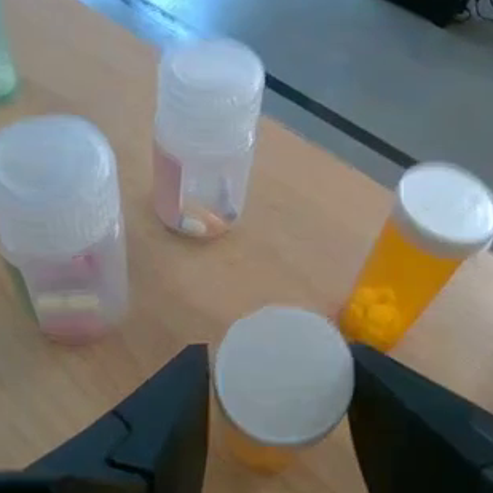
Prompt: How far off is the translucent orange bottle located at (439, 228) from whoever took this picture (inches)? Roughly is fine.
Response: 5 inches.

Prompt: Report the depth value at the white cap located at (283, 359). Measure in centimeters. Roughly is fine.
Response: 10 centimeters.

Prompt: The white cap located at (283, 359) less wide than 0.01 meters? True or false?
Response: False.

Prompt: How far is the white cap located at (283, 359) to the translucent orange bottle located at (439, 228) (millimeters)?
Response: 57 millimeters.

